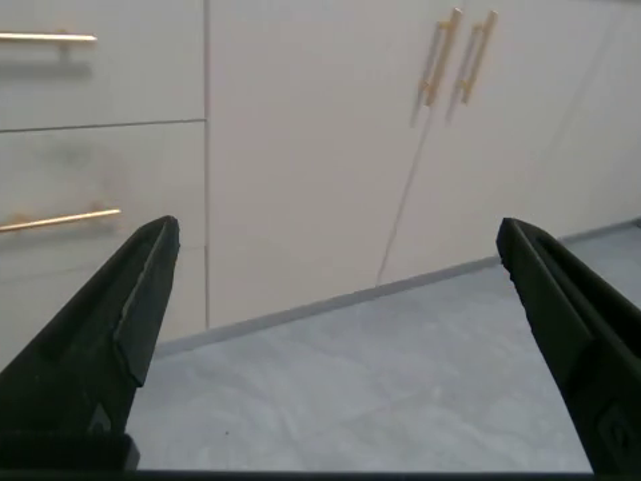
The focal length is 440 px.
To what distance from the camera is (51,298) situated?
65.2 centimetres

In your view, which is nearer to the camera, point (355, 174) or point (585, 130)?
point (355, 174)

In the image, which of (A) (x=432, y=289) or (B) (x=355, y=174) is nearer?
(B) (x=355, y=174)

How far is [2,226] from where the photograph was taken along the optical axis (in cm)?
54.9

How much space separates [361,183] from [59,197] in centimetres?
49.9

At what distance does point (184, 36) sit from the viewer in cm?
51.5

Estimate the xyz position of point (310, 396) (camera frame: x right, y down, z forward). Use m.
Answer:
(-0.023, 0.331, 0.927)

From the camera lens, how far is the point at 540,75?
2.824ft

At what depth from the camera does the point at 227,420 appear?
2.810 ft

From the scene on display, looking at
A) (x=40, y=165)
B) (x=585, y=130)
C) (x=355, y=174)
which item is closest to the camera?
(x=40, y=165)

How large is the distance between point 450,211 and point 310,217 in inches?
15.28

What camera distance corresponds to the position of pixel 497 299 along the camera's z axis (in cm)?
124.4

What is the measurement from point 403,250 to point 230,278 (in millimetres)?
438

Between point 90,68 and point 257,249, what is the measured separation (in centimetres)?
40.6

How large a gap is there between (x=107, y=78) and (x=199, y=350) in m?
0.616

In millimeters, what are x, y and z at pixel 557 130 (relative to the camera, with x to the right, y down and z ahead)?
(546, -255, 1018)

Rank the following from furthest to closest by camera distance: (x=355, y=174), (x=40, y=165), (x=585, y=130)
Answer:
(x=585, y=130), (x=355, y=174), (x=40, y=165)

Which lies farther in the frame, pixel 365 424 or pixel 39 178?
pixel 365 424

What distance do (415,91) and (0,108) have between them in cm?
59.2

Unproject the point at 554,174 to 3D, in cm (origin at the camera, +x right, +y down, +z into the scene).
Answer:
(60.8, -17.2, 114.8)

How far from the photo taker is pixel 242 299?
2.866 ft

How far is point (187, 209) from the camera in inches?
26.39

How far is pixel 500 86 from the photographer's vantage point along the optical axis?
2.711 ft
